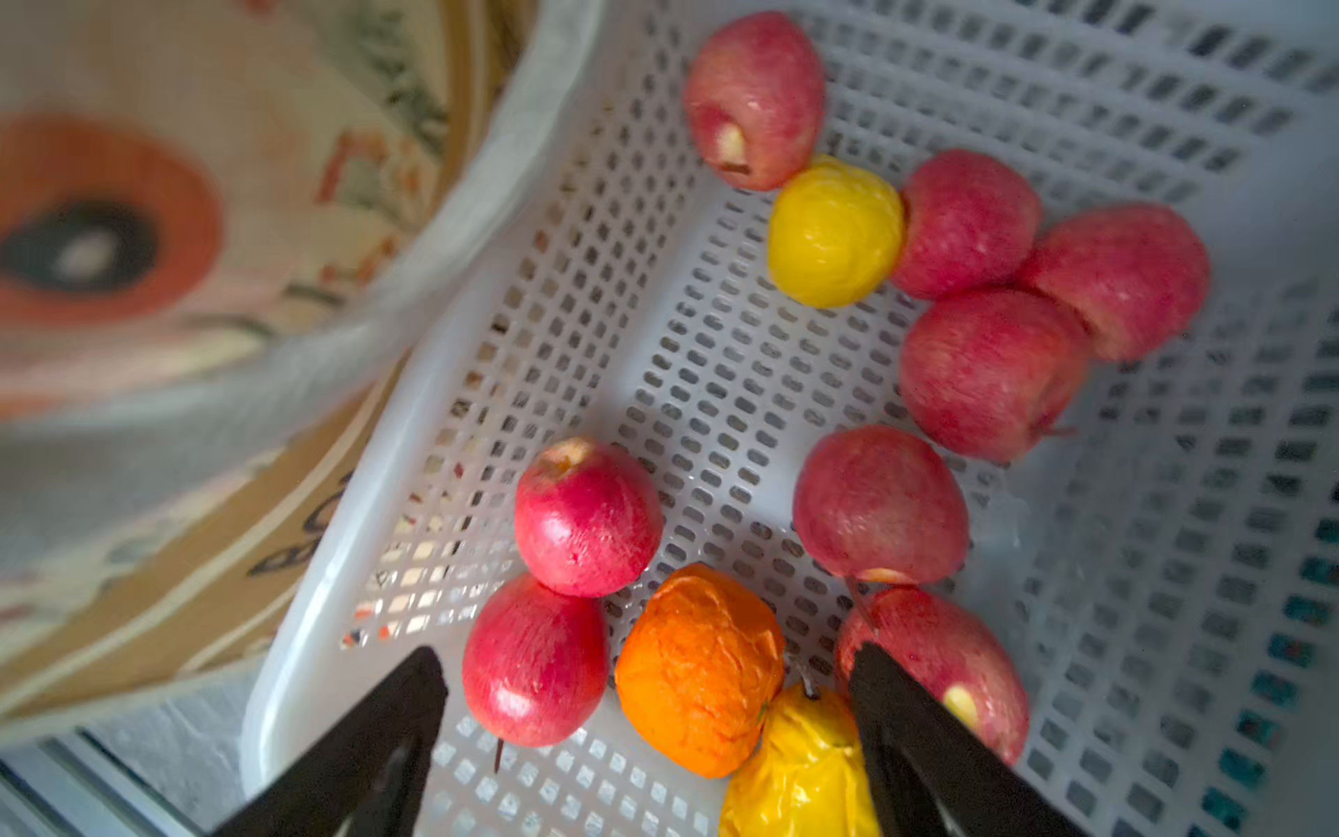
Q: How wide is the orange at x=699, y=672, for grasping purposes?
A: 0.053 meters
Q: Range to the white basket at x=1151, y=577?
A: 0.155 meters
Q: How far is the red apple at x=881, y=510 from where the picture was taken?
A: 0.159 meters
